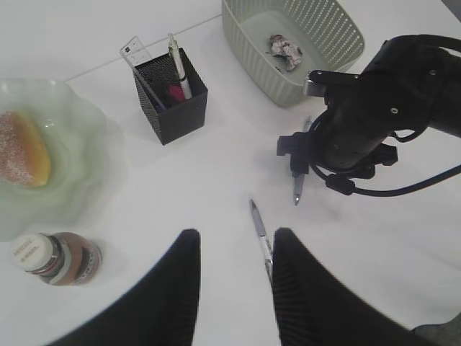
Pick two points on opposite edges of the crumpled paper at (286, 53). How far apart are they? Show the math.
True span: about 6.9 cm
Endpoints: (270, 37), (298, 65)
Span in the image = sqrt((298 - 270)^2 + (65 - 37)^2) = 40 px
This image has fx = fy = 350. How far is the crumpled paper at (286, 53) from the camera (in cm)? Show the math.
Distance = focal length * true span / span in the image = 350 * 6.9 / 40 = 60.4 cm
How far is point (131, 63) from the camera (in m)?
0.434
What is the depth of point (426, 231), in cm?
53.9
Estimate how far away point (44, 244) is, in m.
0.317
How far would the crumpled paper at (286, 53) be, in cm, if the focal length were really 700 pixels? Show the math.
Distance = focal length * true span / span in the image = 700 * 6.9 / 40 = 120.8 cm
